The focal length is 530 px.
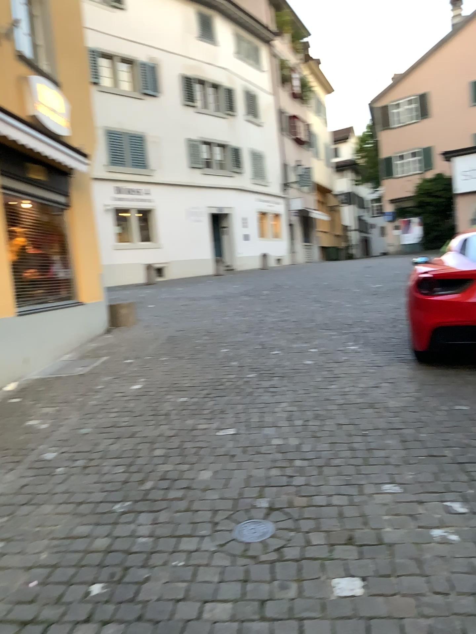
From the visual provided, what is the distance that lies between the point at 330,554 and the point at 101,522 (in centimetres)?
115

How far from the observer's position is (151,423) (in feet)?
13.2

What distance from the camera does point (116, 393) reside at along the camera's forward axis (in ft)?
16.0

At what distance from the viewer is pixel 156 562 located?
89.3 inches

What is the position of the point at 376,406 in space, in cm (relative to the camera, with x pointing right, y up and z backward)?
(104, -71, -394)

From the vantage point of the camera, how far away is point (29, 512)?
9.26ft

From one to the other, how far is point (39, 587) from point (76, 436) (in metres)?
1.79

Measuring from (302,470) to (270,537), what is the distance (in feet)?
2.27

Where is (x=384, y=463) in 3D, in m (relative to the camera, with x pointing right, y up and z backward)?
(0.83, -0.87, -3.00)

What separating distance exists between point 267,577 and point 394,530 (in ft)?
2.04

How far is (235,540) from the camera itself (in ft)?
7.79

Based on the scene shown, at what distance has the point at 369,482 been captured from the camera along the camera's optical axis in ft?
9.12

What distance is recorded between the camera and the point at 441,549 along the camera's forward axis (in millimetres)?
2174

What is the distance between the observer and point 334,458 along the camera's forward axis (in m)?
3.13

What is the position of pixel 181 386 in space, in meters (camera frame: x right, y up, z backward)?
(-0.52, -0.71, -4.95)

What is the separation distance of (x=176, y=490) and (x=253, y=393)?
1.72 m

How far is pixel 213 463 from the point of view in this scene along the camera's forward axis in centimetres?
322
